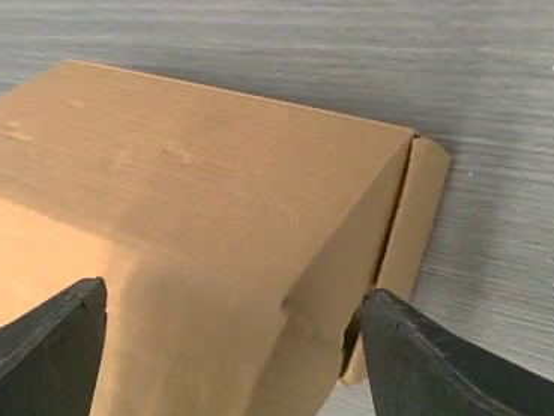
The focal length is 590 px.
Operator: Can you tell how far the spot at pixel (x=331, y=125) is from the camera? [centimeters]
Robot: About 20.9 cm from the camera.
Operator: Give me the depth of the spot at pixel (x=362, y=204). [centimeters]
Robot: Close to 17.6 cm.
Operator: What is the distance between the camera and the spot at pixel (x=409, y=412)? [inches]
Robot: About 4.3 in from the camera.
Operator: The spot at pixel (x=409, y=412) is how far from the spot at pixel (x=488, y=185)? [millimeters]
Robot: Roughly 150 mm.
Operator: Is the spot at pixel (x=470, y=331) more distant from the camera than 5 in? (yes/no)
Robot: yes
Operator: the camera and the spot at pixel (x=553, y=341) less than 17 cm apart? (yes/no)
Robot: no
